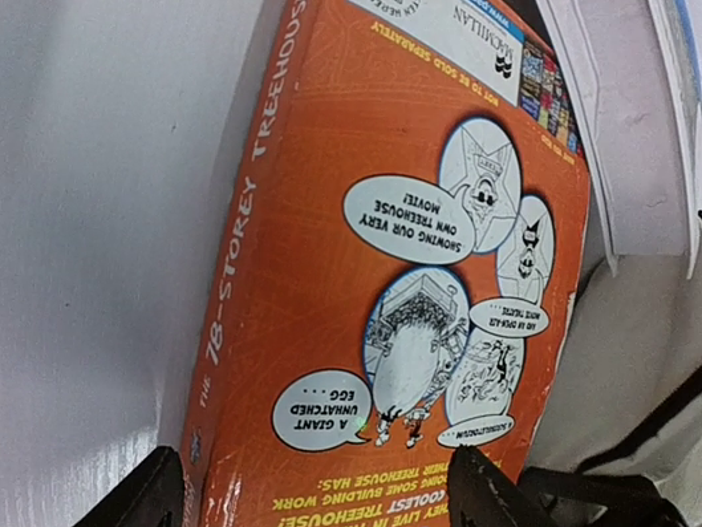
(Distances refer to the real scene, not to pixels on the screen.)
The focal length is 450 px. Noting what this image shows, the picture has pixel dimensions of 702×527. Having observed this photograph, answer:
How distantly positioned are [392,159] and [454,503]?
8.2 centimetres

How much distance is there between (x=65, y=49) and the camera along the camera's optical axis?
0.251ft

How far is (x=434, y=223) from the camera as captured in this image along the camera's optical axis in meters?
0.114

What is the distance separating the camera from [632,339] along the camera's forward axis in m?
0.196

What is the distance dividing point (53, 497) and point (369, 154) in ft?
0.386

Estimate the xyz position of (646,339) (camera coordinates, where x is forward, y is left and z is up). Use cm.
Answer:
(19.1, -14.7, -3.9)

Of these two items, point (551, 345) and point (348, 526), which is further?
point (551, 345)

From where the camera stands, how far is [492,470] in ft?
0.271

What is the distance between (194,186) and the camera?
0.329 ft

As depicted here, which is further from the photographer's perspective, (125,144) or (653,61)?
(653,61)

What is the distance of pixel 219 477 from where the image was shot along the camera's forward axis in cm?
9.3

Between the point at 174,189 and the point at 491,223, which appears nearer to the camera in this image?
the point at 174,189

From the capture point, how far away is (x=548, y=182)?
0.477 ft

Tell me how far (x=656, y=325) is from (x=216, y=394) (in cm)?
20.6

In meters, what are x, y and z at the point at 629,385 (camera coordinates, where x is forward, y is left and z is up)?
(0.187, -0.136, -0.061)

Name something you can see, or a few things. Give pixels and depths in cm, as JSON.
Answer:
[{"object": "orange book", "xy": [413, 260], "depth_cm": 11.2}]

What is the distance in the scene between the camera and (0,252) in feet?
0.250

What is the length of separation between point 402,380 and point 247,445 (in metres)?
0.044
